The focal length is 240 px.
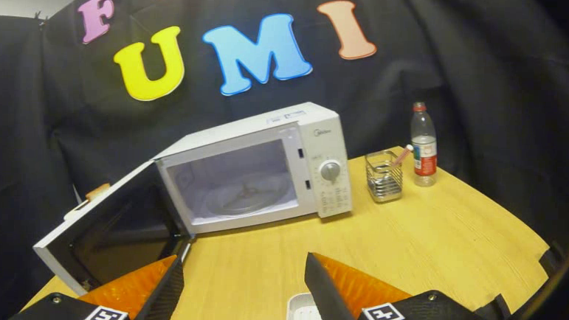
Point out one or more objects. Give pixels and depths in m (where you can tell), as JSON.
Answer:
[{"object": "white microwave", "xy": [282, 147], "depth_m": 0.471}, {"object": "plastic bottle", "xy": [423, 147], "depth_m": 0.485}, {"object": "white tray", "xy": [300, 315], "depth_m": 0.254}, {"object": "wire-mesh holder", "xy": [384, 176]}, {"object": "wooden table", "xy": [452, 236]}]

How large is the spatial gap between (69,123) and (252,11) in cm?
95.6

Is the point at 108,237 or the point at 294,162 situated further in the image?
the point at 294,162

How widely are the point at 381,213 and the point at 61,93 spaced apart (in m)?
1.308

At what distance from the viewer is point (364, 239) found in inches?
15.84

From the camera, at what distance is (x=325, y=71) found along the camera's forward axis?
2.711ft

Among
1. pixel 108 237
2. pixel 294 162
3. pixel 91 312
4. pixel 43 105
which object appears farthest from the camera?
pixel 43 105

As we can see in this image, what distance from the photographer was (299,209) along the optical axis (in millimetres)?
499

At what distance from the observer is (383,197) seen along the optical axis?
0.497 metres

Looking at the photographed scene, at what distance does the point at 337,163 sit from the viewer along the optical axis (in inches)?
17.49

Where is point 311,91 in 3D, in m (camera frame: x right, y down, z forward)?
(0.103, -0.284, 0.849)

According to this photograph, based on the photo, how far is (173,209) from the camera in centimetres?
47.5

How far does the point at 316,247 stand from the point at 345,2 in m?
0.966

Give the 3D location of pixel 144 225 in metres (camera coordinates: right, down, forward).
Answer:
(-0.243, 0.135, 0.360)

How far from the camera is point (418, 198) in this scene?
0.472 metres

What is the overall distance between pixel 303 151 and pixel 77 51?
3.726ft

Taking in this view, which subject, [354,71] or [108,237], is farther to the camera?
[354,71]

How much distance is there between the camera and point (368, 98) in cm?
84.4
